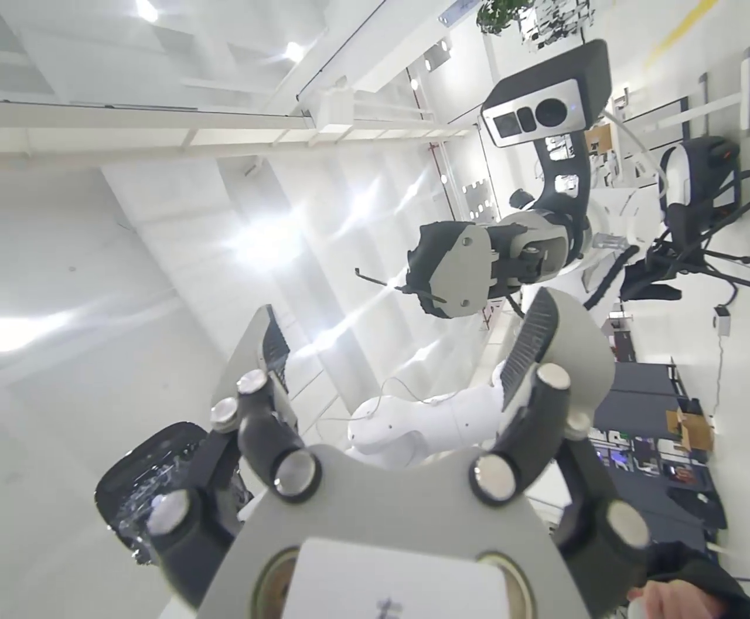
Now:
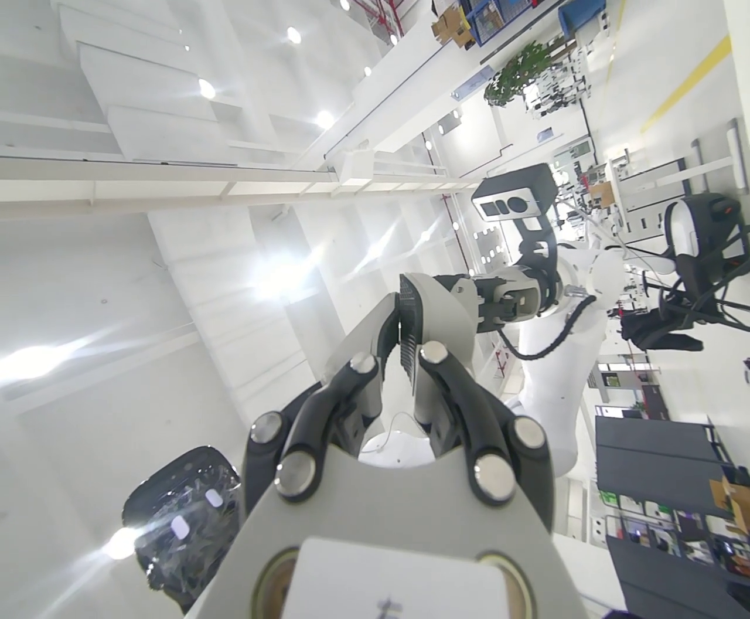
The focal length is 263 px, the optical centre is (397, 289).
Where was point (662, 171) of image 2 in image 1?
[664, 112]
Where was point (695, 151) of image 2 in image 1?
[702, 88]
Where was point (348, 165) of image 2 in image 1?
[325, 108]
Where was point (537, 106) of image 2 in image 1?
[534, 37]
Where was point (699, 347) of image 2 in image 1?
[678, 296]
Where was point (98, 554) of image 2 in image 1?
hidden
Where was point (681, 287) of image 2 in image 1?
[668, 238]
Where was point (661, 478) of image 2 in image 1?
[626, 411]
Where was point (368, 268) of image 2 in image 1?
[354, 227]
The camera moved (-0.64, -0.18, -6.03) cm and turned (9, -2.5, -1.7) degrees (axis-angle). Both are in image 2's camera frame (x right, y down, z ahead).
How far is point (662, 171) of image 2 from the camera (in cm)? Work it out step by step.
In image 1: (664, 112)
Lens distortion: small
With the camera's turn undone = (664, 112) rotated by (-9, 2.5, 1.7) degrees = (668, 168)
Disparity in x = 668 - 662 = 6 px, too small to triangulate
Estimated depth ~ 255.0 cm
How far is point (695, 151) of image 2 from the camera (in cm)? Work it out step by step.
In image 1: (702, 88)
Lens distortion: small
With the camera's turn undone = (702, 88) rotated by (-9, 2.5, 1.7) degrees = (703, 147)
Disparity in x = 703 - 695 = 8 px, too small to triangulate
Estimated depth ~ 227.0 cm
